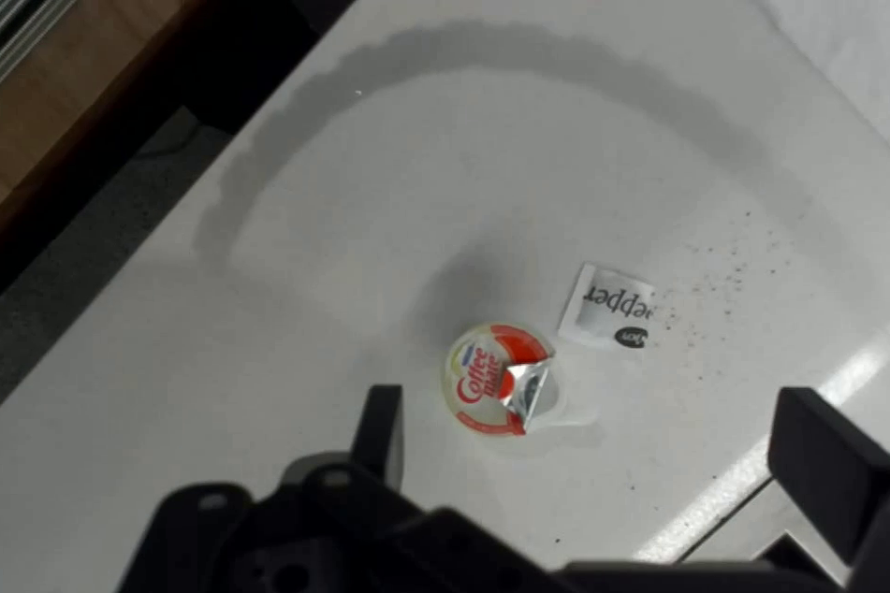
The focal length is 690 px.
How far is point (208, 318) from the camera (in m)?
0.231
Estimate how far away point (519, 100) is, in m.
0.217
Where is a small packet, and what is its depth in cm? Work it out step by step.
Pixel: (607, 311)
Opposite edges: (569, 298), (650, 323)
Size in the image = √((650 - 569)² + (323 - 298)²) = 85 px
Physical size ≈ 2.8 cm
Depth = focal length · physical size / size in the image = 690 · 2.8 / 85 = 22.7 cm
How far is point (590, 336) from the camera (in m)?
0.227
